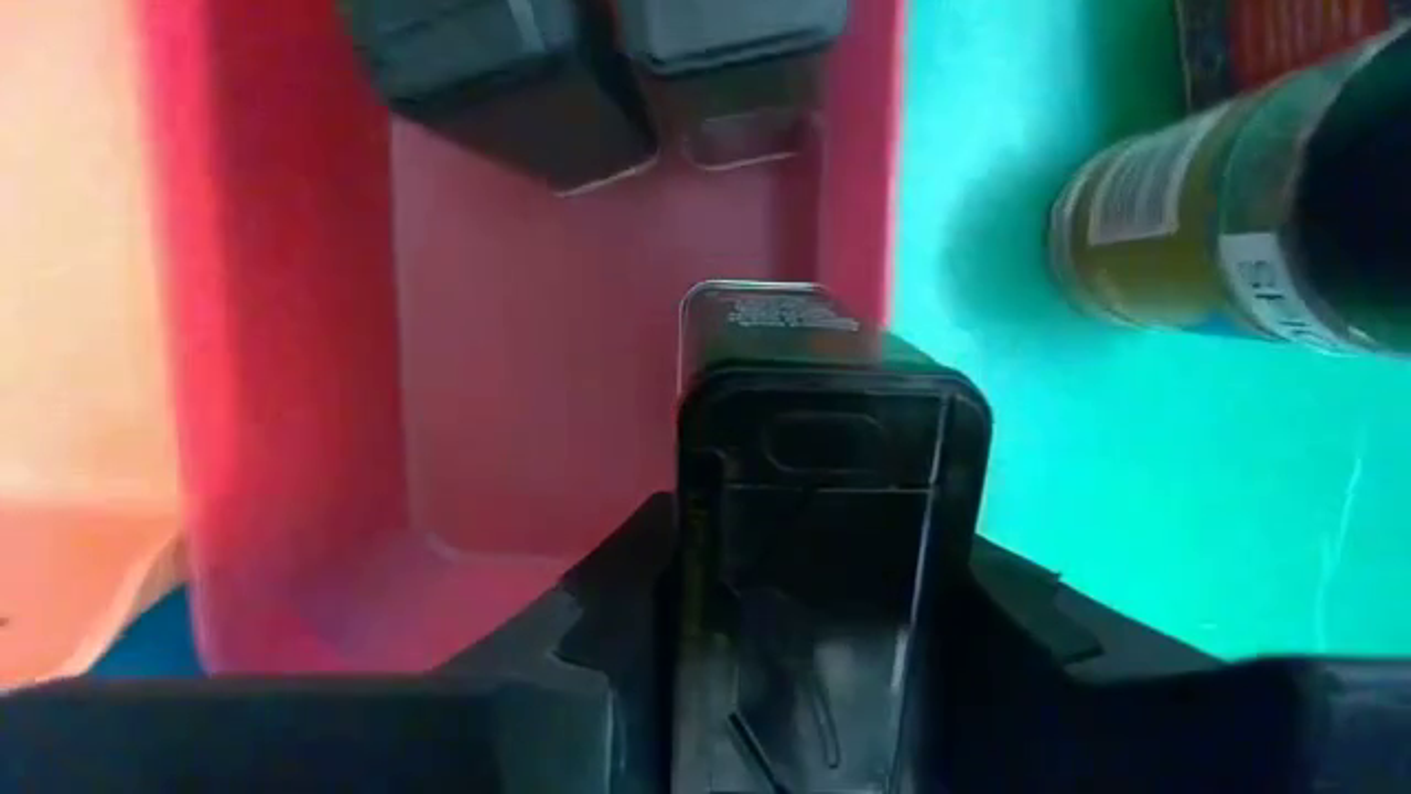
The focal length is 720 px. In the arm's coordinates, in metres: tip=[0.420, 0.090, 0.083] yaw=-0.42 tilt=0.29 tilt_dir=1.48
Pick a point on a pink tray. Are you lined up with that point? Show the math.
Pink tray: at (424, 309)
Spot straight below the gripper: (784, 523)
Error right in the image ≈ -0.094 m
Error up in the image ≈ 0.036 m
Image right, in the arm's axes = (cos(yaw), sin(yaw)) = (cos(-0.42), sin(-0.42)) = (0.913, -0.408)
Image up, in the arm's axes = (-sin(yaw), cos(yaw)) = (0.408, 0.913)
Move = error right × image right + error up × image up = -0.094 × (0.913, -0.408) + 0.036 × (0.408, 0.913) = (-0.071, 0.071) m
New position = tip + move = (0.420, 0.090) + (-0.071, 0.071) = (0.349, 0.161) m
Distance to move = √((-0.071)² + 0.071²) = 0.100 m
Lined up (within 0.02 m)? 0.100 ≥ 0.02, so no
